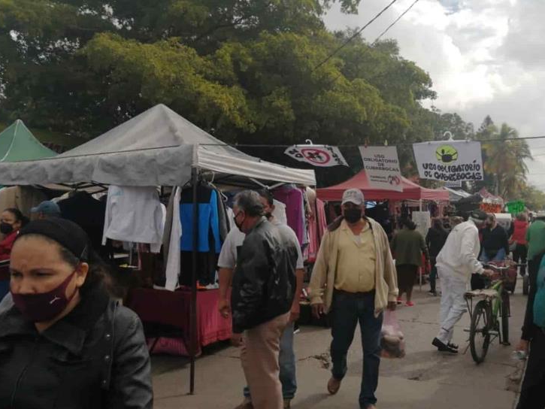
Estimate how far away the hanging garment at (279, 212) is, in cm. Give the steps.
Edges: (278, 200), (280, 223)
Physical span ~ 30.6 cm
Span in the image = sqrt((280 - 278)**2 + (223 - 200)**2) = 23 px
Focal length ~ 540 px
Depth = focal length * physical span / span in the image = 540 * 30.6 / 23 = 718.4 cm
